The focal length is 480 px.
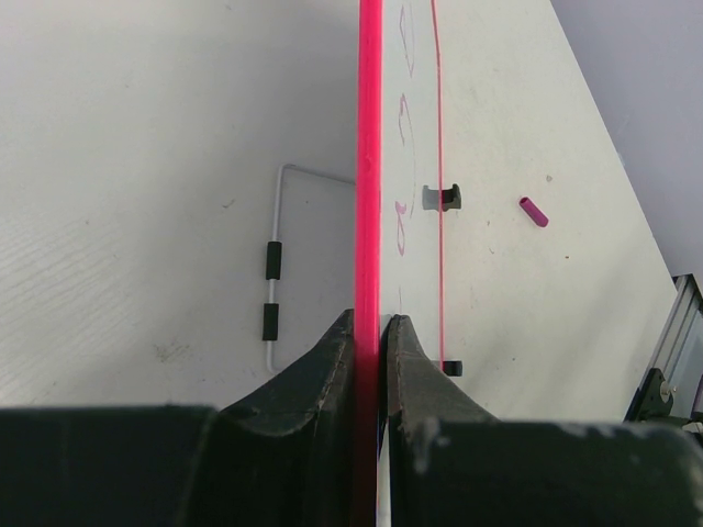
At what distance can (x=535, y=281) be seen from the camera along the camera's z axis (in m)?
0.51

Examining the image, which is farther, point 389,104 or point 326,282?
point 326,282

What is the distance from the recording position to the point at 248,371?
321 millimetres

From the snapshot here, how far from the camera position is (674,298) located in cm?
71.0

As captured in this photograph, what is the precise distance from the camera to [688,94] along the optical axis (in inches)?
23.34

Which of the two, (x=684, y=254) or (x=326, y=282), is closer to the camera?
(x=326, y=282)

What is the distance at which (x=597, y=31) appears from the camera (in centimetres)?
62.3

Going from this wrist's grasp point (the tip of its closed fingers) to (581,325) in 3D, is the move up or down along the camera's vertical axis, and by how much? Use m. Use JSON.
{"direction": "down", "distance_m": 0.056}

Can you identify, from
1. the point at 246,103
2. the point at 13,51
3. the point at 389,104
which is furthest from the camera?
the point at 246,103

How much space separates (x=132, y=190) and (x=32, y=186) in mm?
49

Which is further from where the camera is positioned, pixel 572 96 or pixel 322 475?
pixel 572 96

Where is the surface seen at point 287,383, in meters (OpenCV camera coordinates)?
(-0.012, 0.023, 0.090)

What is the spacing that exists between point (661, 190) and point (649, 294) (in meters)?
0.16

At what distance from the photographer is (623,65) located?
2.048 ft

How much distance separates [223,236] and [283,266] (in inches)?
1.84

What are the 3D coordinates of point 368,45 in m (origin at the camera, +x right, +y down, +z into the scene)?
(0.004, -0.055, 0.120)

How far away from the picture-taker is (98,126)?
0.950 ft

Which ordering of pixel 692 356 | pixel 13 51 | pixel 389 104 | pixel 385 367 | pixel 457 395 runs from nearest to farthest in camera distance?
1. pixel 457 395
2. pixel 385 367
3. pixel 389 104
4. pixel 13 51
5. pixel 692 356

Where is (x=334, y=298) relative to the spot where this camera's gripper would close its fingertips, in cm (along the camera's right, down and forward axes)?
(-2.0, 0.8, 21.5)

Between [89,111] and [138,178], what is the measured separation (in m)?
0.04

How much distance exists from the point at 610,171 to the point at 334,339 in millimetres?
649

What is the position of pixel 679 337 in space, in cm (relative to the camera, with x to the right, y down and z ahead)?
(51.4, 11.6, 69.7)

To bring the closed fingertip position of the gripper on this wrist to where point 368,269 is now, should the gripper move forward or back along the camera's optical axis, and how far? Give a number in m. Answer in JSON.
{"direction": "back", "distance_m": 0.037}

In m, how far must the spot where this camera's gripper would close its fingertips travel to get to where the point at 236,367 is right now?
0.19

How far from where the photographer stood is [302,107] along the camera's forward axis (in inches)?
14.53

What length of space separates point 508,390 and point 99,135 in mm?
405

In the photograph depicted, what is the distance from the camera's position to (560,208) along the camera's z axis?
55.5cm
